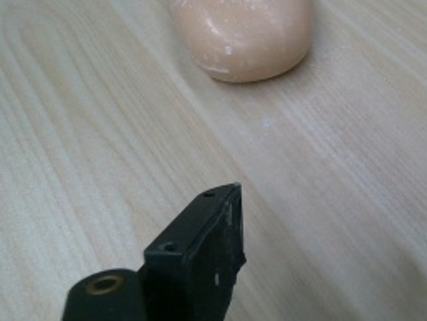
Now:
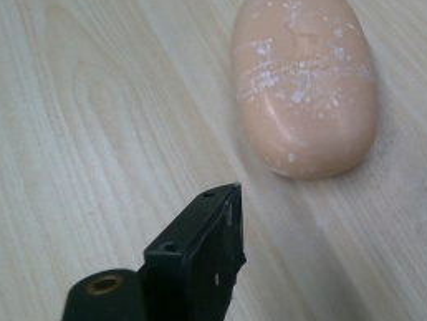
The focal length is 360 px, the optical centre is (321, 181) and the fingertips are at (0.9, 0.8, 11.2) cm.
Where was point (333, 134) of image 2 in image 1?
[267, 23]
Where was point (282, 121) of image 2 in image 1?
[215, 16]
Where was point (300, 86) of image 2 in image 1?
out of view
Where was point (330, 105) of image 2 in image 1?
out of view
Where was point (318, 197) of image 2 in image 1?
[264, 101]
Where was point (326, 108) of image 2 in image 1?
[258, 0]
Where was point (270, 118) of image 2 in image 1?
[203, 15]
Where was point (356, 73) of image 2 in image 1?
out of view
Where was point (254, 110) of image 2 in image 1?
[187, 11]
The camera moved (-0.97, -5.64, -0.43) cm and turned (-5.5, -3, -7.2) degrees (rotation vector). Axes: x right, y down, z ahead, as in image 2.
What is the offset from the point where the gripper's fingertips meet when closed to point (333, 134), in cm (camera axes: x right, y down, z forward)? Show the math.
Same point in image 1: (267, 23)
Lens distortion: small
Corrected for the turn = (267, 23) rotated by (5.5, 3, 7.2) degrees = (307, -24)
Disparity in y = -24 − 134 = -158 px
Pixels from centre = -24 − 181 = -205 px
Depth = (focal length × move down − pixels from centre × move ahead) ÷ disparity = (360 × (-5.64) − (-205) × (-0.43)) ÷ (-158) = (-2030.4 − 88.15) ÷ (-158) = -2118.55 ÷ (-158) = 13.4 cm
Right of the camera = (x − centre x) × depth ÷ focal length = (333 − 321) × 13.4 ÷ 360 = 0.4 cm
Down from the camera = (y − centre y) × depth ÷ focal length = (134 − 181) × 13.4 ÷ 360 = -1.7 cm
Offset = (right, down, depth) − fingertips = (0.4, -1.7, 13.4) − (0.9, 0.8, 11.2) = (-0.5, -2.5, 2.2) cm
Between the fingers? no
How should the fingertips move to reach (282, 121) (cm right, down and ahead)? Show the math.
Same point in image 1: (215, 16)
Lens distortion: small
Corrected for the turn = (215, 16) rotated by (5.5, 3, 7.2) degrees = (255, -37)
Disparity in y = -37 − 121 = -158 px
Pixels from centre = -37 − 181 = -218 px
Depth = (focal length × move down − pixels from centre × move ahead) ÷ disparity = (360 × (-5.64) − (-218) × (-0.43)) ÷ (-158) = (-2030.4 − 93.74) ÷ (-158) = -2124.14 ÷ (-158) = 13.4 cm
Right of the camera = (x − centre x) × depth ÷ focal length = (282 − 321) × 13.4 ÷ 360 = -1.5 cm
Down from the camera = (y − centre y) × depth ÷ focal length = (121 − 181) × 13.4 ÷ 360 = -2.2 cm
Offset = (right, down, depth) − fingertips = (-1.5, -2.2, 13.4) − (0.9, 0.8, 11.2) = (-2.4, -3.0, 2.2) cm
Between the fingers? no
